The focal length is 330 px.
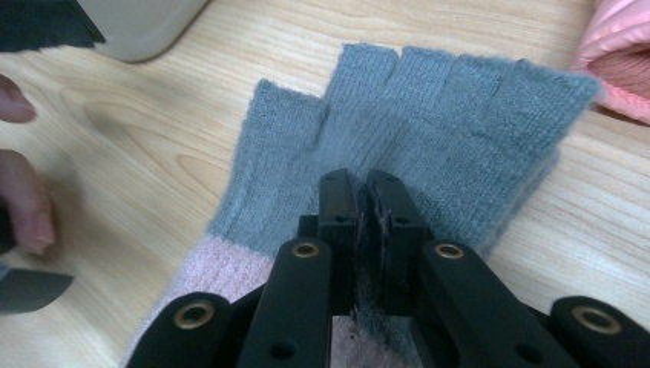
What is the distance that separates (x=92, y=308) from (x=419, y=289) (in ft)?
0.529

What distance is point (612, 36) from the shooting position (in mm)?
126

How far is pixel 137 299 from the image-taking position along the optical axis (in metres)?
0.157

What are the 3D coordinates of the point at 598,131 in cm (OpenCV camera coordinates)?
(12.3, -2.3, 14.8)

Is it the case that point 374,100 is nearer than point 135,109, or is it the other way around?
point 374,100

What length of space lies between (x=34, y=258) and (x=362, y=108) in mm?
189

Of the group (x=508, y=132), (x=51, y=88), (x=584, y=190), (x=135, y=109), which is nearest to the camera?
(x=508, y=132)

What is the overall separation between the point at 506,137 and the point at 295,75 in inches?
4.92

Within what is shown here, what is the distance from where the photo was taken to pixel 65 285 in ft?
0.533

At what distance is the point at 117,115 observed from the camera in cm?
20.6

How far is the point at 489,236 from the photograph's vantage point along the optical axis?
0.350ft

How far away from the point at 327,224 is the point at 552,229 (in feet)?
0.362

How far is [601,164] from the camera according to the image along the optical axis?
0.142m

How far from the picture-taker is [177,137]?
0.190m

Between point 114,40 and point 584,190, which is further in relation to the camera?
point 114,40

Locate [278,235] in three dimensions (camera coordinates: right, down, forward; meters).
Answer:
(-0.018, 0.021, 0.133)

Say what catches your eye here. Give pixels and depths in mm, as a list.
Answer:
- top grey glove [428, 115]: 116 mm

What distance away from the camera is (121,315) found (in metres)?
0.155
